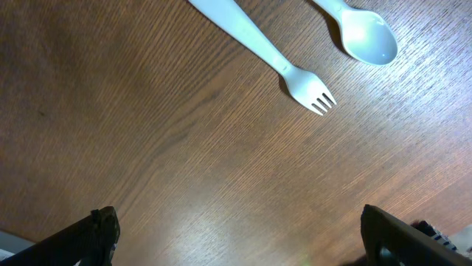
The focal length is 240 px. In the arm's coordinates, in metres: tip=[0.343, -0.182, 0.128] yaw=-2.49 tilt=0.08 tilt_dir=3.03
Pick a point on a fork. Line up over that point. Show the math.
Fork: pixel (223, 12)
Going straight down, the gripper lands at: (226, 100)
Gap right in the image ≈ -0.001 m
Gap up in the image ≈ 0.071 m
Image right, in the arm's axes = (cos(yaw), sin(yaw)) = (cos(-2.49), sin(-2.49)) = (-0.795, -0.606)
Image up, in the arm's axes = (-sin(yaw), cos(yaw)) = (0.606, -0.795)
Move = gap right · image right + gap up · image up = -0.001 · (-0.795, -0.606) + 0.071 · (0.606, -0.795) = (0.044, -0.056) m
Target = tip + move = (0.343, -0.182) + (0.044, -0.056) = (0.387, -0.238) m
Distance to move = √(0.044² + (-0.056)²) = 0.071 m
Lined up to begin with (within 0.02 m)? 0.071 ≥ 0.02, so no
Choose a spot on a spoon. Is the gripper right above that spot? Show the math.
Spoon: pixel (367, 36)
Going straight down, the gripper lands at: (226, 100)
Gap right in the image ≈ 0.111 m
Gap up in the image ≈ 0.055 m
Image right, in the arm's axes = (cos(yaw), sin(yaw)) = (cos(-2.49), sin(-2.49)) = (-0.795, -0.606)
Image up, in the arm's axes = (-sin(yaw), cos(yaw)) = (0.606, -0.795)
Move = gap right · image right + gap up · image up = 0.111 · (-0.795, -0.606) + 0.055 · (0.606, -0.795) = (-0.055, -0.111) m
Target = tip + move = (0.343, -0.182) + (-0.055, -0.111) = (0.288, -0.293) m
Distance to move = √((-0.055)² + (-0.111)²) = 0.124 m
Lined up (within 0.02 m)? 0.124 ≥ 0.02, so no
